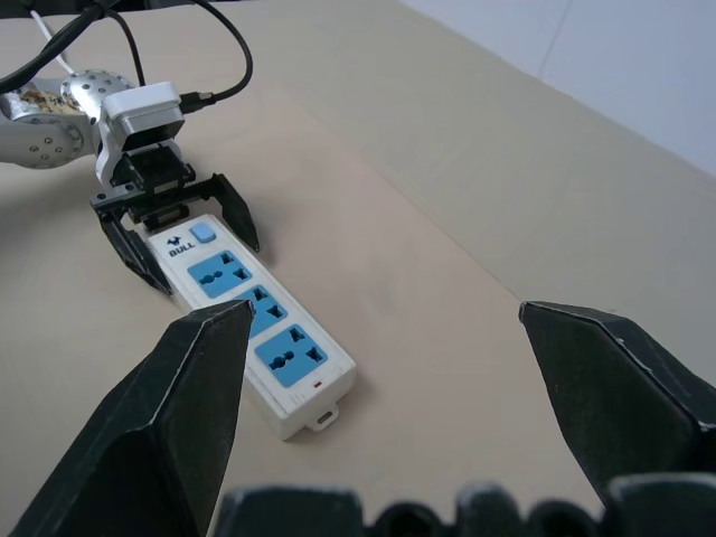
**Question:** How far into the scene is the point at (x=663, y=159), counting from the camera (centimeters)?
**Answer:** 59.4

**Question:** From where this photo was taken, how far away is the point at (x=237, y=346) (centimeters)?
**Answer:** 9.4

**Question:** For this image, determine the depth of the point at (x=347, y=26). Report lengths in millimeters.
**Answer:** 753

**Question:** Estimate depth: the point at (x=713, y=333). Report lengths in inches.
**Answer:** 15.3

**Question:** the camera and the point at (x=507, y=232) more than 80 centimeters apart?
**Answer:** no

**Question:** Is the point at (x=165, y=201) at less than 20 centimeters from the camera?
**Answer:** no

